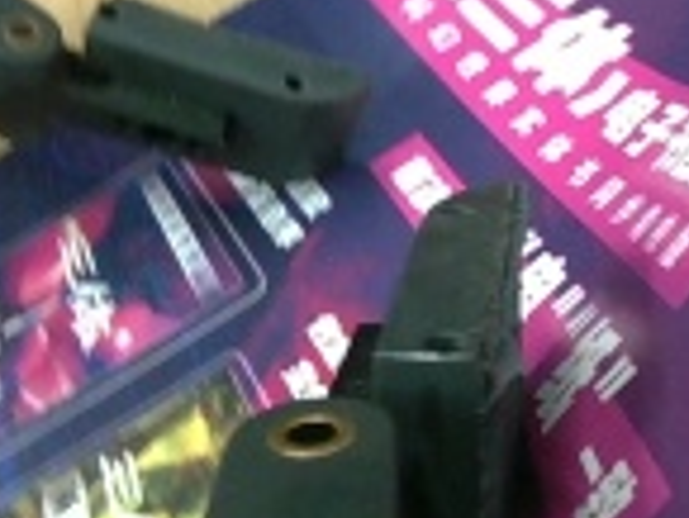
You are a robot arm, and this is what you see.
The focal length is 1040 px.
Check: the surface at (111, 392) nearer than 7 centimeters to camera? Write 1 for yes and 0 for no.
0
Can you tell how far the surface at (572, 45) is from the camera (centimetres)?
16.8 centimeters
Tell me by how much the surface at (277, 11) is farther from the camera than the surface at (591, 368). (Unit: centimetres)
10.3 centimeters
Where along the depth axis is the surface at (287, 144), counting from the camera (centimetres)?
16.0 centimeters
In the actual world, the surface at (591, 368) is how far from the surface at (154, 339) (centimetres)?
9.5 centimeters
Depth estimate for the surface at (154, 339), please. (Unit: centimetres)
18.0 centimeters
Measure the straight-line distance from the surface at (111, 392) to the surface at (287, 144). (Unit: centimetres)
5.1 centimeters
